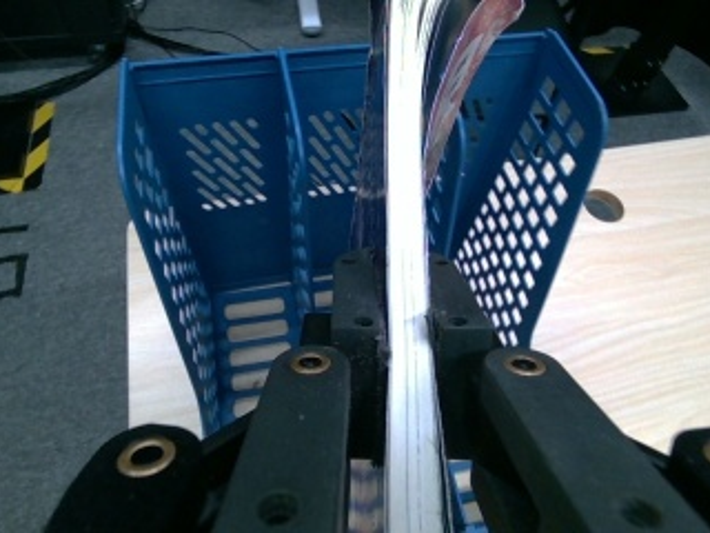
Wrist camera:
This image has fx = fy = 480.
<question>Which is further off, the rack at (203, 209) or pixel (145, 305)?</question>
<answer>That's pixel (145, 305).</answer>
<question>Depth comparison between pixel (595, 154) and pixel (520, 292): which is farther?</question>
<answer>Pixel (520, 292) is the farther one.</answer>
<question>How far back from the lens is pixel (61, 23) (cm)?</question>
<answer>Somewhere near 150.4 cm.</answer>
<question>which is deeper pixel (351, 87) or pixel (72, 112)</question>
<answer>Pixel (72, 112), it's more distant.</answer>
<question>Let me know the depth of pixel (260, 147). (Unit: cm)</question>
<answer>Close to 33.1 cm.</answer>
